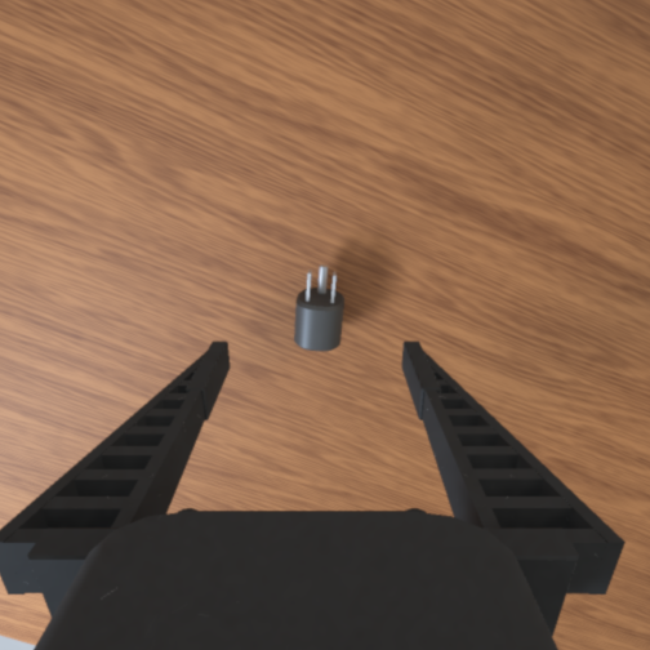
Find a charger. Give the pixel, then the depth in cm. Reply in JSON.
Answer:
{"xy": [319, 315], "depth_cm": 21.6}

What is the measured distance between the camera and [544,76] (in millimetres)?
192

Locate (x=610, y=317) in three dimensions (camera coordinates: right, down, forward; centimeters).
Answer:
(15.8, -0.4, 23.8)

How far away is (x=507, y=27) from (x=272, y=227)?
0.452 feet

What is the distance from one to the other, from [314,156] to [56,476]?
11.49 inches

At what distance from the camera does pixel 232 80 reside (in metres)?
0.20

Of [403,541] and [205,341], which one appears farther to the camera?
[205,341]

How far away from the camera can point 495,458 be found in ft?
0.32

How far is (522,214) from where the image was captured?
21.7cm

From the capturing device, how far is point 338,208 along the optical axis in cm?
22.2

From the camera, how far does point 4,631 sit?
0.41m

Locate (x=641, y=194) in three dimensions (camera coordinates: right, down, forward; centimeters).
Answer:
(15.5, -6.4, 21.0)

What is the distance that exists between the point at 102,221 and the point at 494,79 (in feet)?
0.68

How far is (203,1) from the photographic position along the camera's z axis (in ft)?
0.61

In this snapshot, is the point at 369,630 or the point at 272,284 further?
the point at 272,284

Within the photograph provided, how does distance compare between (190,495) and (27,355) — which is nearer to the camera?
(27,355)

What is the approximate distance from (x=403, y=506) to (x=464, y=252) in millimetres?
187

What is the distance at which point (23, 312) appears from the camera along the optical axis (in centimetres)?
25.9
